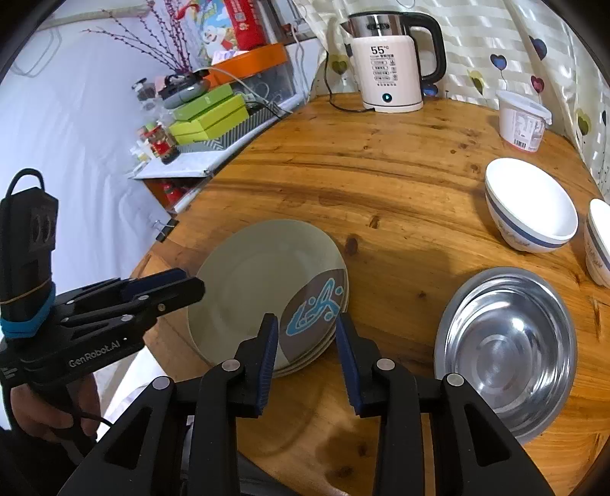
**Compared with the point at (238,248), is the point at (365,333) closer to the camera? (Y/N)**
Y.

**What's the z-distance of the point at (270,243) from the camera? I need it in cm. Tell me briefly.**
The camera is separated from the point at (270,243) by 23.1cm.

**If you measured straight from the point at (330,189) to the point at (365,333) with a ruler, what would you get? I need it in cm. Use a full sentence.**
From the point at (330,189) to the point at (365,333) it is 19.0cm.

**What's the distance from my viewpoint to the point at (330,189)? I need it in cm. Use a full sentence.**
The distance between the lens and the point at (330,189) is 29.4cm.

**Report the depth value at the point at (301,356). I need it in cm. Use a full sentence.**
The distance from the camera to the point at (301,356) comes out to 15.0cm.

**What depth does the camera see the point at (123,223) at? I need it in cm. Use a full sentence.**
The camera sees the point at (123,223) at a depth of 88.4cm.

